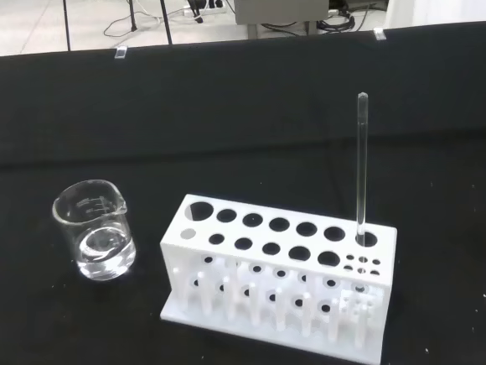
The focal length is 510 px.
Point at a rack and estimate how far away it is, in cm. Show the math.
Position in the image: (276, 285)
Edge pixels: (164, 260), (390, 297)
Span in pixels = √((390 − 164)² + (297 − 260)²) = 229 px
Physical span ≈ 22.8 cm
Distance = focal length × physical span / span in pixels = 510 × 22.8 / 229 = 50.8 cm
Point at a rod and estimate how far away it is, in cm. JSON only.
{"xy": [360, 168], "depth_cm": 45.6}
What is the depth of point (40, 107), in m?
0.855
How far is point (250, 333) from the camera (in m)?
0.527
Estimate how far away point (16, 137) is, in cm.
79.8
